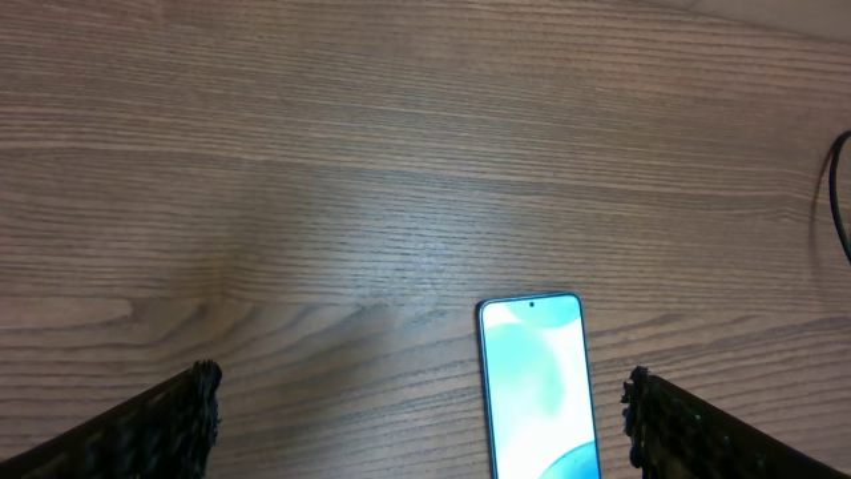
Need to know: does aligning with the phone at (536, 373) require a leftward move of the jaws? no
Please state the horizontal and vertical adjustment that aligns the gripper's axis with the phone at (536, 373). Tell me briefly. You'd move 7.3 centimeters to the right and 13.3 centimeters down.
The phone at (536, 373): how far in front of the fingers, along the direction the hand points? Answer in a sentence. Counting only the direction the gripper points, the phone at (536, 373) is ahead of the jaw tips by 14.8 centimeters.
